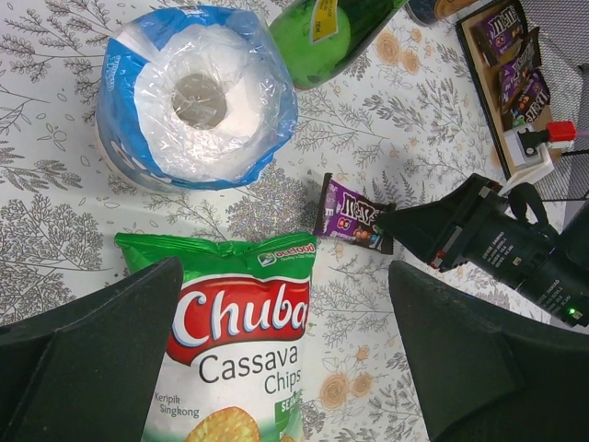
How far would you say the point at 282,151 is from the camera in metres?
0.369

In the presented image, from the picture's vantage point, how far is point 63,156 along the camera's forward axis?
0.894 feet

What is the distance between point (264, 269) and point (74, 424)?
22.1 centimetres

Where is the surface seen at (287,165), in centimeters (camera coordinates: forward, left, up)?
(37.2, 0.0, 6.1)

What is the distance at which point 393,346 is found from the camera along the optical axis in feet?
1.498

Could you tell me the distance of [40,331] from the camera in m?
0.073

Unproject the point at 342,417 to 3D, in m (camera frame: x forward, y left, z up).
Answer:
(0.419, -0.065, -0.226)

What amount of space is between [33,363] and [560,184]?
82.6cm

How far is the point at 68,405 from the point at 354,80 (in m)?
0.414

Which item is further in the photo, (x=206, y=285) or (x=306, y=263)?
(x=306, y=263)

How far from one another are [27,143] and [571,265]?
43.8 centimetres

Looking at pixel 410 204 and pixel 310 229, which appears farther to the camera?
pixel 410 204

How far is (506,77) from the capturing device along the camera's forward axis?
1.630 ft

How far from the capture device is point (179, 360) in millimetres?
246

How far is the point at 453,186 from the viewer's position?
0.507m

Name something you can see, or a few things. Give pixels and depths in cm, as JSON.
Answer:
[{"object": "purple bag", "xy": [354, 216], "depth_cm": 38.8}]

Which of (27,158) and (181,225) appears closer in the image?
(27,158)

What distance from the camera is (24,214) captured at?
26.1 cm
